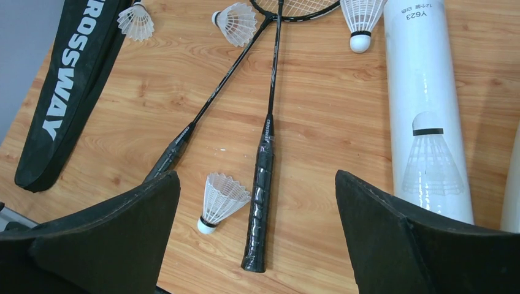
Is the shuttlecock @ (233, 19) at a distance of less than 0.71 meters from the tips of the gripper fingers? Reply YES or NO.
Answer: YES
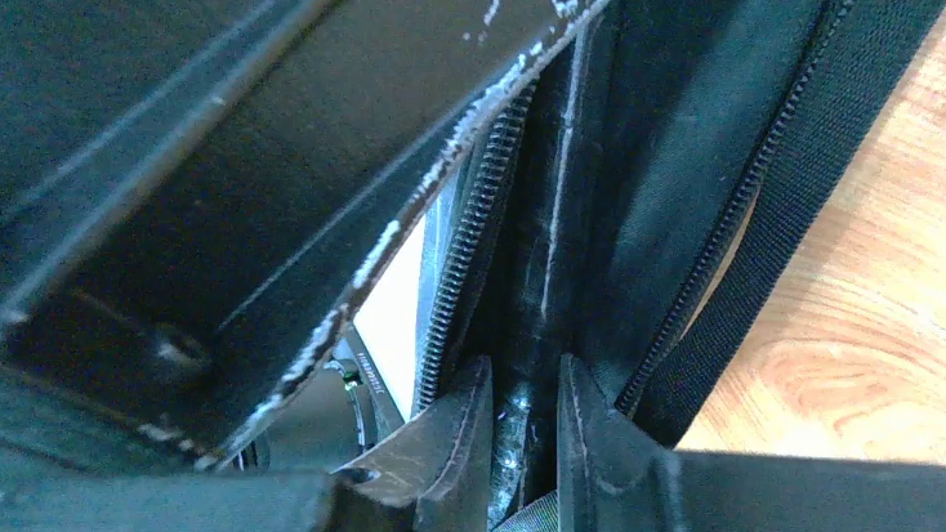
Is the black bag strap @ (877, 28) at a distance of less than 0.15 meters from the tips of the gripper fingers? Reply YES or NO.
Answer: YES
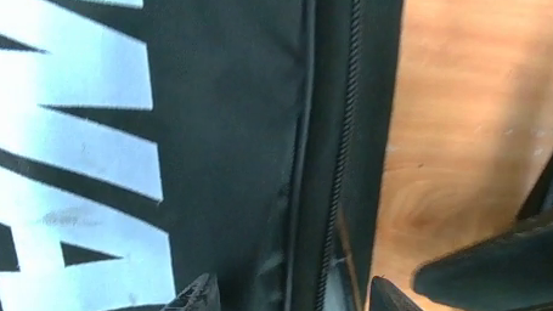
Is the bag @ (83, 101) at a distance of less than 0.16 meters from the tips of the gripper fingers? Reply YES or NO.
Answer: YES
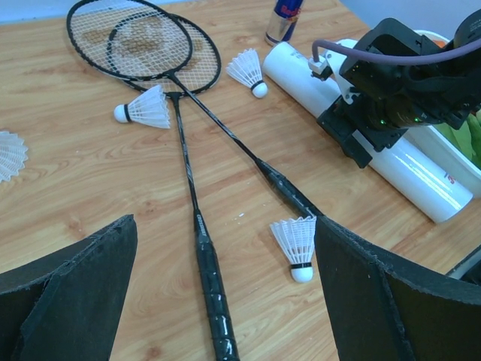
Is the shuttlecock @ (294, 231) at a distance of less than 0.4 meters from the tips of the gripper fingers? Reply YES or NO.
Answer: YES
